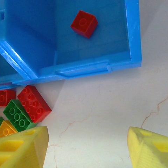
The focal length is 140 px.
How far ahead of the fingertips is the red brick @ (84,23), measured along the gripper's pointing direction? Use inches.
7.0 inches.
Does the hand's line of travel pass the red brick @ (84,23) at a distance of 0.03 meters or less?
No
